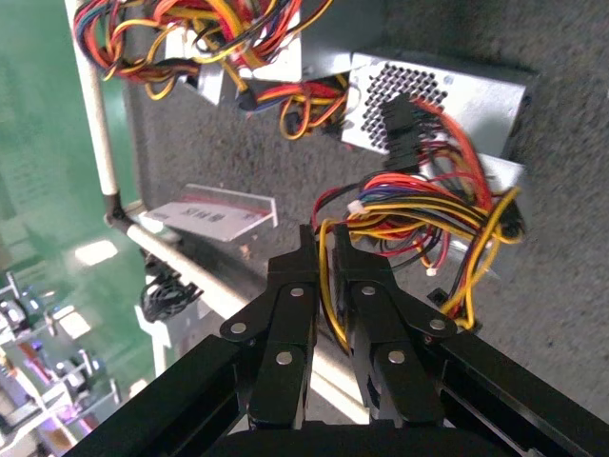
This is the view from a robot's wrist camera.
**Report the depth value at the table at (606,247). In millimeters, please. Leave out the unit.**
393

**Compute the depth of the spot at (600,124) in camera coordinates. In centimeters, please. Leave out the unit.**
35.4

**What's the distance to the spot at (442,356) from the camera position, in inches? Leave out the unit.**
4.0

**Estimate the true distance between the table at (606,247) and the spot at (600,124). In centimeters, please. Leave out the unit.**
11.8

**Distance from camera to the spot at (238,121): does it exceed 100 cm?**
No.

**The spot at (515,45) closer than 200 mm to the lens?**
No.

